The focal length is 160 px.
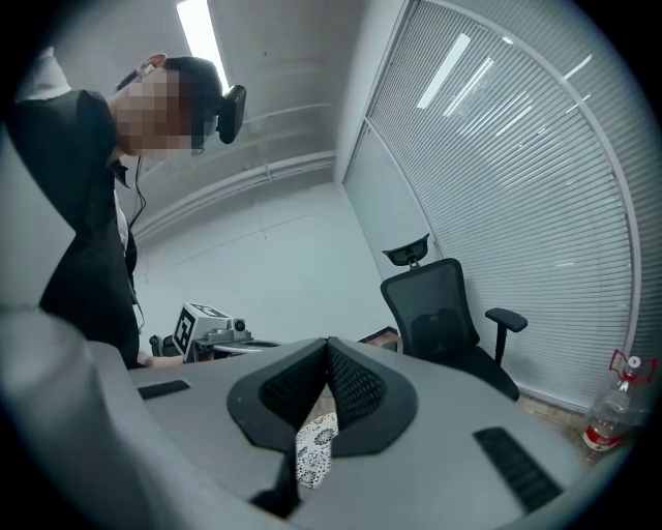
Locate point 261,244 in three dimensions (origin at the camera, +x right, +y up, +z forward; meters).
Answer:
(-1.073, 0.278, 2.252)

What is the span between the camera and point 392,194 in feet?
4.41

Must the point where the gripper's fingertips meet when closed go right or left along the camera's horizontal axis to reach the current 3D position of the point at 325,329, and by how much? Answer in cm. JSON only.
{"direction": "left", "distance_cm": 8.9}

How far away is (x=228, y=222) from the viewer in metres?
2.24

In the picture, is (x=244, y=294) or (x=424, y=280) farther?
(x=244, y=294)

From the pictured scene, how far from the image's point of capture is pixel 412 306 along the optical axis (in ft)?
2.98

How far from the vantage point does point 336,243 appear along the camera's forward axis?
2.36 meters

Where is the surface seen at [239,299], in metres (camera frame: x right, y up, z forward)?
(-1.365, -0.540, 2.091)

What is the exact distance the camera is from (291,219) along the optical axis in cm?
235.6

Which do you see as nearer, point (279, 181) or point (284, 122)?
point (284, 122)

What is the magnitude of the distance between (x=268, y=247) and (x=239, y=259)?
48.6 cm

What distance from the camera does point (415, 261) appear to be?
3.367ft

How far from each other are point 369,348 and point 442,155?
114.4cm

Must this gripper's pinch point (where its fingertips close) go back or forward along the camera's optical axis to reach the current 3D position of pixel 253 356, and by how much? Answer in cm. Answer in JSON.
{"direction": "back", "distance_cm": 3.3}

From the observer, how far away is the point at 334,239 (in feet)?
7.76

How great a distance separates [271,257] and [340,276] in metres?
1.07

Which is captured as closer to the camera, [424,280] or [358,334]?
[424,280]

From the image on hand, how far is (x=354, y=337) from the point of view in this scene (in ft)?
7.25

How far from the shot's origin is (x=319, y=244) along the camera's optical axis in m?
2.33

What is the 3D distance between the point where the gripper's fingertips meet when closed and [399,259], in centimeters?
114.0

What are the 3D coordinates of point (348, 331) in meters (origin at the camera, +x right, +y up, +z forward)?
(0.239, -1.018, 2.209)

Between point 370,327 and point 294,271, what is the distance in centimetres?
142.3

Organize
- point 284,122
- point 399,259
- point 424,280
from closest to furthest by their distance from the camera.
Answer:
1. point 424,280
2. point 399,259
3. point 284,122

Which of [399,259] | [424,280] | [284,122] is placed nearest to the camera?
[424,280]

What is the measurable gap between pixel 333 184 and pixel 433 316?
7.992 ft

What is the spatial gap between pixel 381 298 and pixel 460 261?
1.53 m

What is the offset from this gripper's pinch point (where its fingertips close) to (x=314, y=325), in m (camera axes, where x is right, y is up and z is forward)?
(-0.238, -0.850, 2.064)
